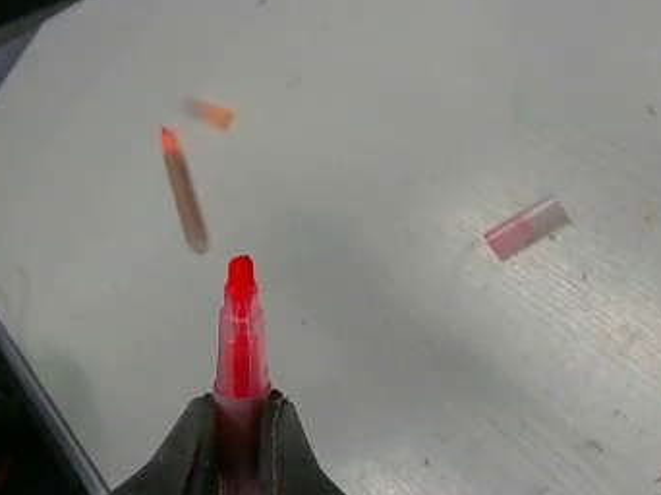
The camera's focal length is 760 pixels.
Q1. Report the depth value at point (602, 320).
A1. Depth: 14.2 inches.

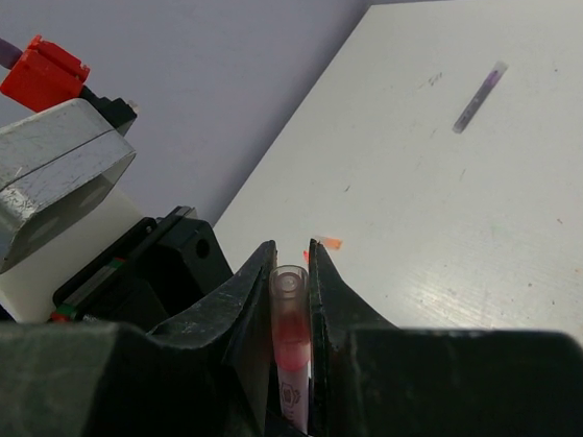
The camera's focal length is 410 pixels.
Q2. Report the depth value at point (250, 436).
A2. Depth: 3.5 inches.

